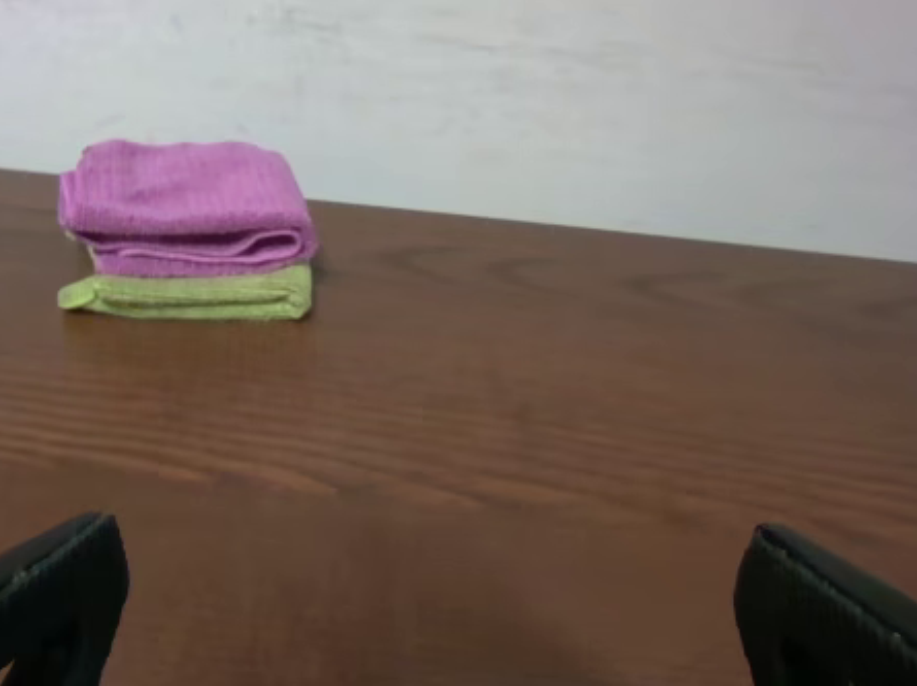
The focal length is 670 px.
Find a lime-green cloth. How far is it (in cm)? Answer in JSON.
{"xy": [254, 295], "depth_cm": 43.8}
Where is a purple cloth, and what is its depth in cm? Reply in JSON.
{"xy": [186, 209], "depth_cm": 43.1}
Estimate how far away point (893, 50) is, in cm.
56.7
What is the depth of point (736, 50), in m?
0.57
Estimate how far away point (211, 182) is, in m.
0.46
